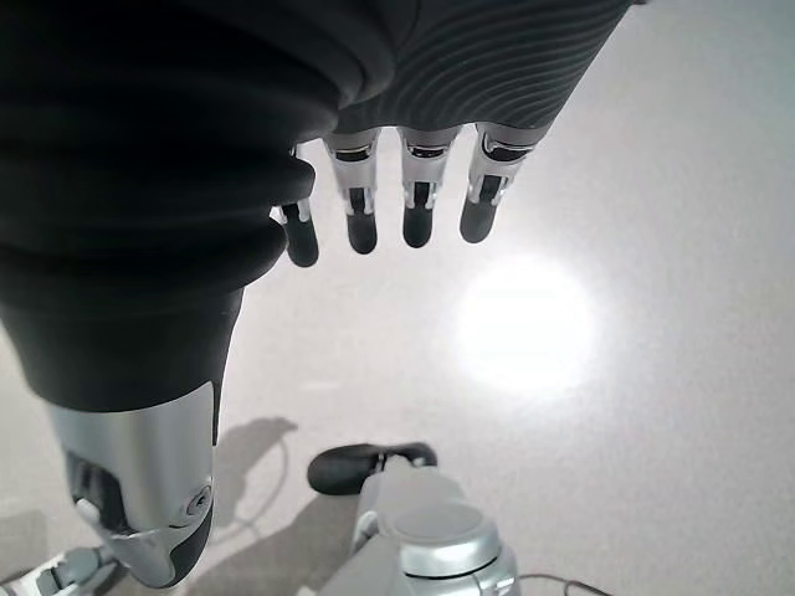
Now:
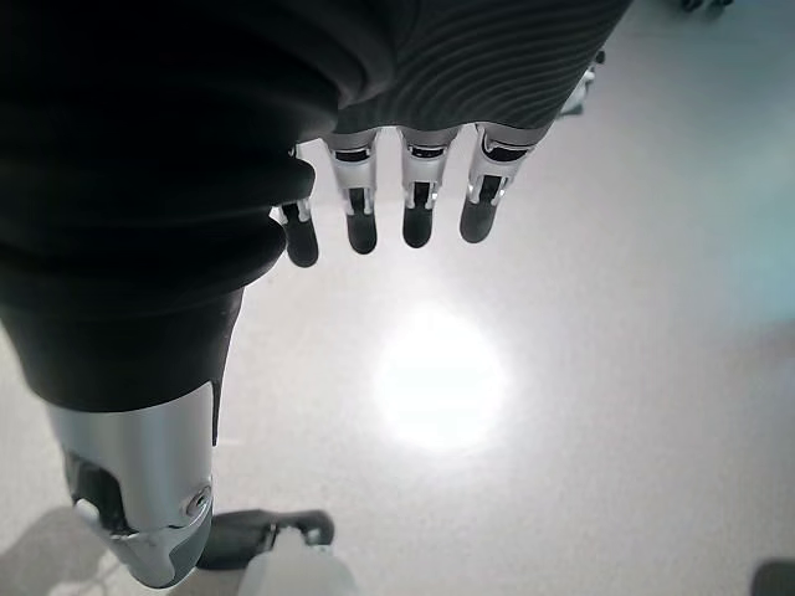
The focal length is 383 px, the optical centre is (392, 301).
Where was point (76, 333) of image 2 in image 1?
on the gripper
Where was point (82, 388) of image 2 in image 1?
on the gripper
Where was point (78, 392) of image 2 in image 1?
on the gripper
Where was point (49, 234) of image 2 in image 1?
on the gripper
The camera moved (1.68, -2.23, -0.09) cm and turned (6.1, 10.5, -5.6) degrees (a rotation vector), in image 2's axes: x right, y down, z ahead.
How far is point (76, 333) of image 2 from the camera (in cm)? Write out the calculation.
In image 1: it moves with the camera, so can't triangulate
Depth ~ 4.9 cm
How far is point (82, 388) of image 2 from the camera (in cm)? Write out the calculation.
In image 1: it moves with the camera, so can't triangulate
Depth ~ 5.3 cm
